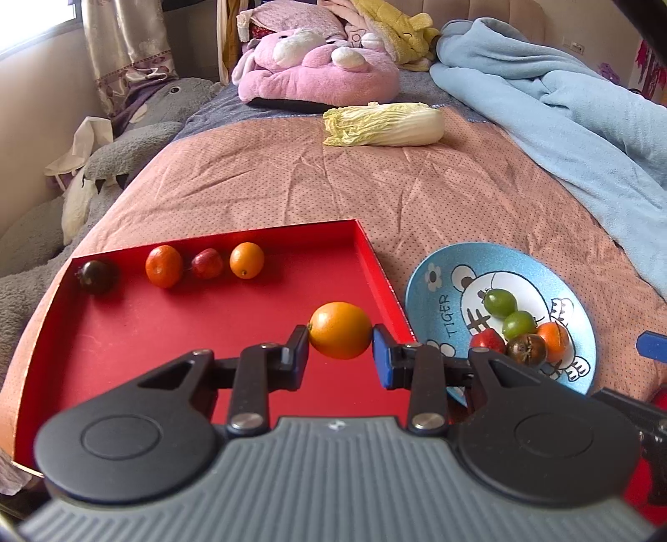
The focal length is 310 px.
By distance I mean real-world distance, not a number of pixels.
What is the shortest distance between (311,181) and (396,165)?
0.436 ft

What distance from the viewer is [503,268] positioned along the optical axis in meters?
0.313

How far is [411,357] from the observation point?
0.105m

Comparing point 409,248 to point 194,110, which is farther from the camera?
point 194,110

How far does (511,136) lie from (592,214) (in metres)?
0.271

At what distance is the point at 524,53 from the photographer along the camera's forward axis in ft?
1.858

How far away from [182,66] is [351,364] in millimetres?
1875

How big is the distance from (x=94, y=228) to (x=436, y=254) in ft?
1.496

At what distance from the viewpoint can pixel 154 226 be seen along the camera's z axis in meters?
0.347

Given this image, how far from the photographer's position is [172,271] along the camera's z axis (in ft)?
0.874

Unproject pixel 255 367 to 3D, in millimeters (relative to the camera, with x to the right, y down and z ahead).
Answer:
(-26, 34, 90)

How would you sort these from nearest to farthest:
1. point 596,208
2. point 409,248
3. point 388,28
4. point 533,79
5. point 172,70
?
point 409,248, point 596,208, point 533,79, point 388,28, point 172,70

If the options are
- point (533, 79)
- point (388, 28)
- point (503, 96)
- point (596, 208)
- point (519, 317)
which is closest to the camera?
point (519, 317)

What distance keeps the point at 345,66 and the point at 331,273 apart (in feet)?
1.460

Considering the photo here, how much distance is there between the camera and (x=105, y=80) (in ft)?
3.210

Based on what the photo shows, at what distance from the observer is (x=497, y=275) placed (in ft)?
1.023

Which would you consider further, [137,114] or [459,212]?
[137,114]

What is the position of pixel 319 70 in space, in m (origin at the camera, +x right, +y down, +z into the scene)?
(-0.037, -0.380, 0.549)

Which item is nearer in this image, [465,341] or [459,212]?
[465,341]

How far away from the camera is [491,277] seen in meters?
0.312

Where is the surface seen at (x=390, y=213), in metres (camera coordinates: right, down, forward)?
(0.066, -0.055, 0.384)

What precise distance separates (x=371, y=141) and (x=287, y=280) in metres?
0.318

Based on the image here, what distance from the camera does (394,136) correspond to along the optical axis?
0.491 metres
